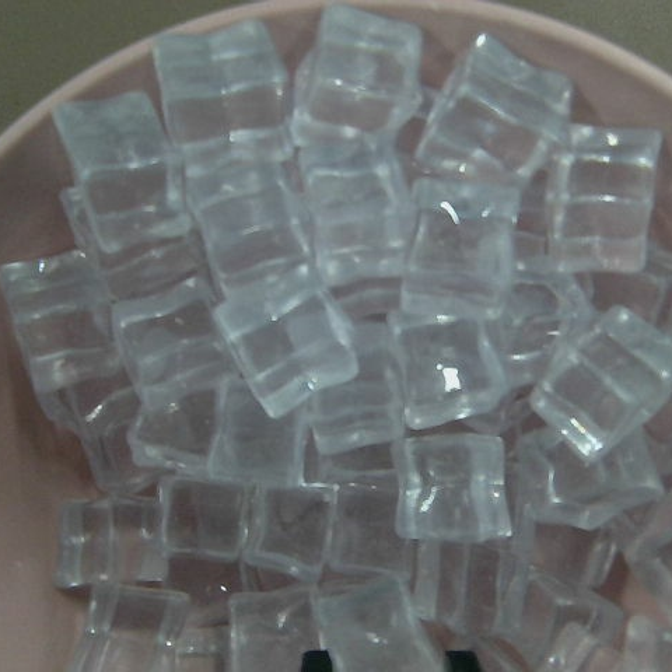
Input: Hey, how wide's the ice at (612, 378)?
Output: Around 30 mm.
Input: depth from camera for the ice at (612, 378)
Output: Around 137 mm.
